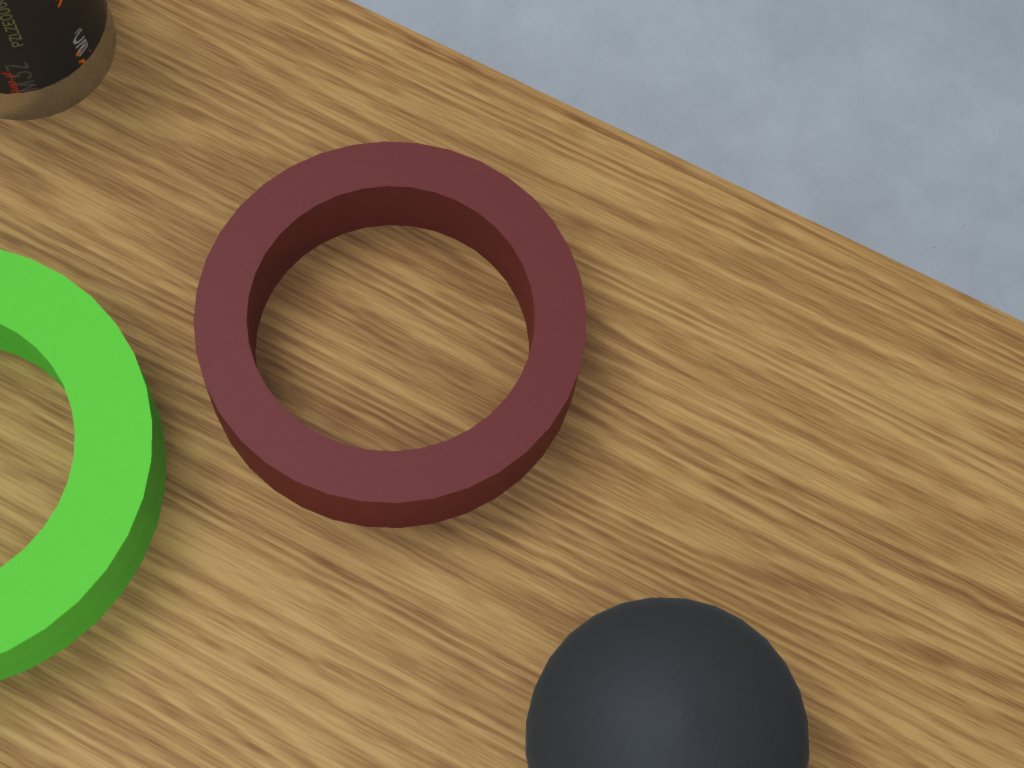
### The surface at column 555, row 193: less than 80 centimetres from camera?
Yes.

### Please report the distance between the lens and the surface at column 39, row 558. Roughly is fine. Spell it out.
Thirty-nine centimetres.

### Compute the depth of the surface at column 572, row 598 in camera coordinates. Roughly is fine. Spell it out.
Forty-two centimetres.

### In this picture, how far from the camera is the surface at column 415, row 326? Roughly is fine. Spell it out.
Forty-five centimetres.

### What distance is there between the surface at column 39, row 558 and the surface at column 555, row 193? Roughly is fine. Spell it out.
Eighteen centimetres.

